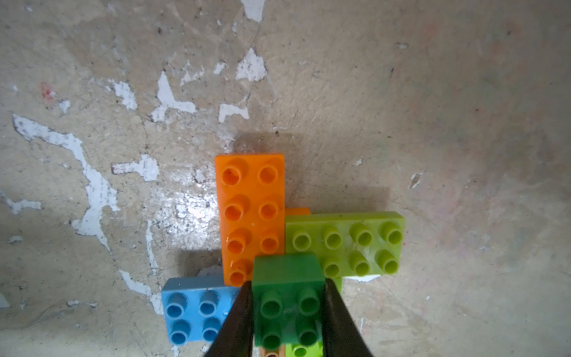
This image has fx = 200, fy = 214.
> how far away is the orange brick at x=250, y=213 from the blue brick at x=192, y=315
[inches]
I get 2.5 in.
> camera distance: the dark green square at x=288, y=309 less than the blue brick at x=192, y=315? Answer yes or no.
yes
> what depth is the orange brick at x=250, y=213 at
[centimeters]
Looks like 9.6 cm.
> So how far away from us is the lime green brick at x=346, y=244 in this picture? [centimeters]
Roughly 10.5 cm.
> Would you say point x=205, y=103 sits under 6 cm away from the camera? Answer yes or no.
no
